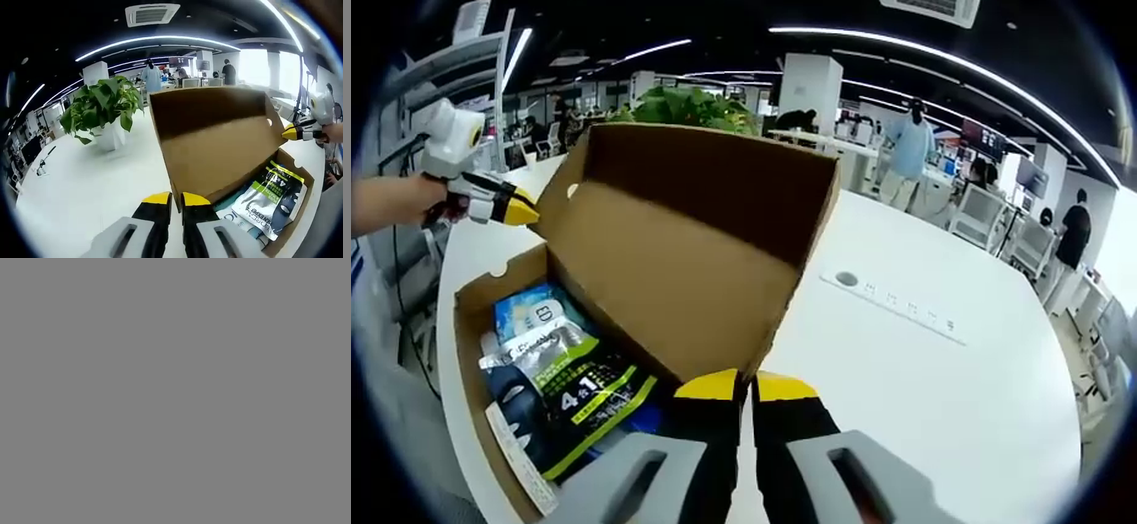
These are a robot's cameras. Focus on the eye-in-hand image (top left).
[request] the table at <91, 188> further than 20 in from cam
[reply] no
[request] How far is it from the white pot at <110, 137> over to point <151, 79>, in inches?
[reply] I get 92.8 in.
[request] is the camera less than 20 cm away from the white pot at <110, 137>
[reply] no
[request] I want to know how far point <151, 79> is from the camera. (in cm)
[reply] I'd say 228.0 cm.
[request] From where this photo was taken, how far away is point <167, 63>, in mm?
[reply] It's about 5274 mm away.
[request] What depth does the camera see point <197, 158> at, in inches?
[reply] Its depth is about 7.3 in.
